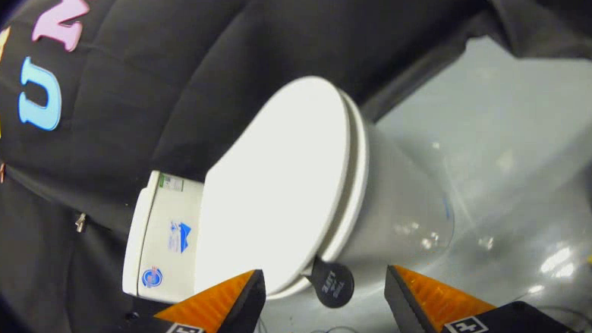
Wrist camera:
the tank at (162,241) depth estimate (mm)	482
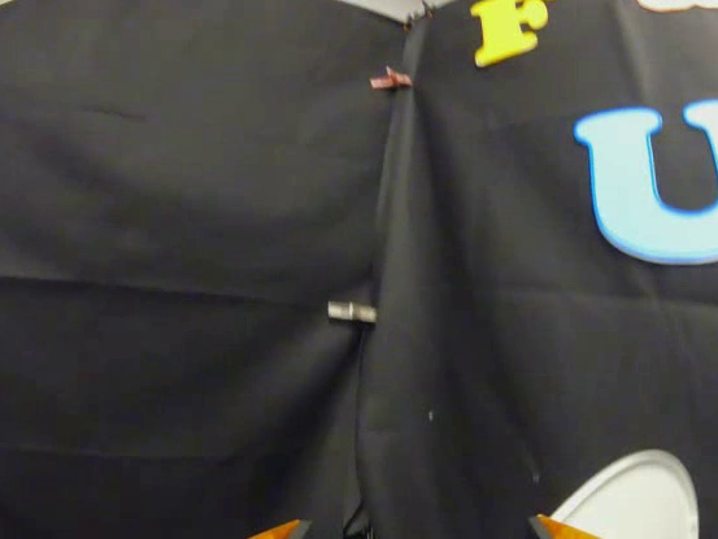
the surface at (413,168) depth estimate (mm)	1103
